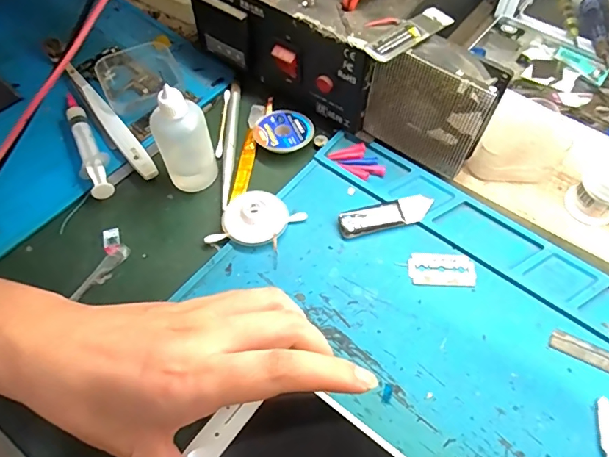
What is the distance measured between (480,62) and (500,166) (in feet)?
0.28

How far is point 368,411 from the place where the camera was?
0.837ft

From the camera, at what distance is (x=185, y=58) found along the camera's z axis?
0.40 m

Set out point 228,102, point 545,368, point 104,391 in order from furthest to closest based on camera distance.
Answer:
point 228,102
point 545,368
point 104,391

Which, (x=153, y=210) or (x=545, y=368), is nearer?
(x=545, y=368)

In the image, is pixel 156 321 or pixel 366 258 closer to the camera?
pixel 156 321

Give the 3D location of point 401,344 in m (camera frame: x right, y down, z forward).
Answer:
(0.058, 0.069, 0.275)

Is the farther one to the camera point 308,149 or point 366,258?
point 308,149

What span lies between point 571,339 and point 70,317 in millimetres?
281

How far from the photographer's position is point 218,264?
303 mm

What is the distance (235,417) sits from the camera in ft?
0.80

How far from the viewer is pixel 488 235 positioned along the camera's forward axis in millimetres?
311

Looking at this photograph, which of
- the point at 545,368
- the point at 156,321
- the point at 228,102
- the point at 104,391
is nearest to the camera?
the point at 104,391

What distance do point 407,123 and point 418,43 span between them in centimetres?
5.8

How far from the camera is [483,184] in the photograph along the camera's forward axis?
0.34 meters

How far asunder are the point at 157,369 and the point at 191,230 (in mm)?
132

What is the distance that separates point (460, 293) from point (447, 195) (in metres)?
0.07

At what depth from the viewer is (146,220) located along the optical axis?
0.33 metres

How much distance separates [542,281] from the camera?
0.29 metres

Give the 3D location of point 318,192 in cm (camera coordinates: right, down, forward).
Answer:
(1.0, -2.6, 33.3)

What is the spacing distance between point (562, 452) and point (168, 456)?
204mm

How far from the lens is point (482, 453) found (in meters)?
0.24

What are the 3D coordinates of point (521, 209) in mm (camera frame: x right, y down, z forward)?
(156, -13, 329)
